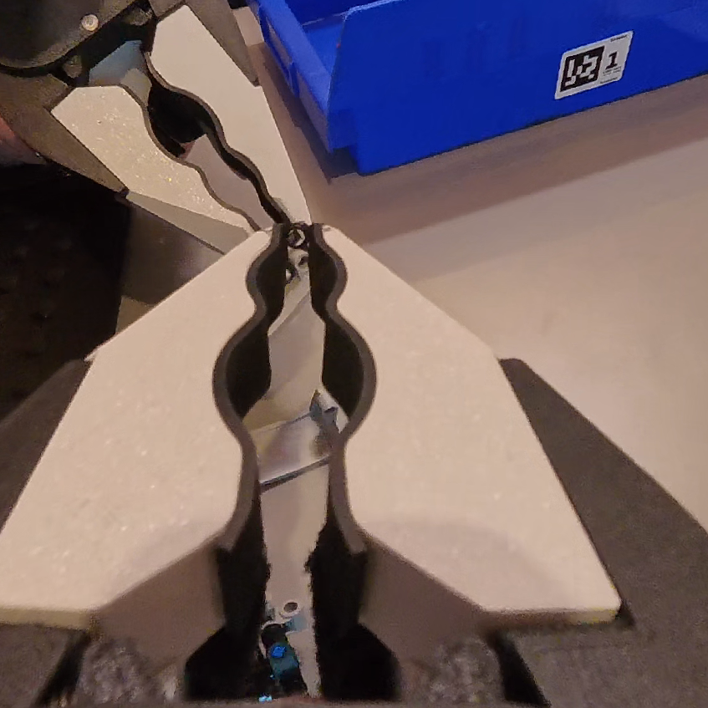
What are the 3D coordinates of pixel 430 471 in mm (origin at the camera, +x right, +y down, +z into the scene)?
(8, 13, 80)

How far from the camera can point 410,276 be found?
0.33 metres

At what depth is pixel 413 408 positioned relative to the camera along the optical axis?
0.290ft

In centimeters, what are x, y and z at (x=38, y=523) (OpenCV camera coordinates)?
(-3.4, 1.8, 7.0)

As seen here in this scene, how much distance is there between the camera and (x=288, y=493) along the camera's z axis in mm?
268

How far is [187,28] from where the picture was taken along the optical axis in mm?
233

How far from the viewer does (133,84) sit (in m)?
0.25

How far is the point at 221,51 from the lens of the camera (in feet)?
0.77

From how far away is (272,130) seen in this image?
23.8cm

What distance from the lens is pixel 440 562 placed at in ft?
0.23

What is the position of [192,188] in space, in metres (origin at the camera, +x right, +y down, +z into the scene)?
(-0.059, -0.060, 0.230)

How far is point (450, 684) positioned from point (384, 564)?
1.3cm

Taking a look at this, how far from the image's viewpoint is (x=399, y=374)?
9.4 cm
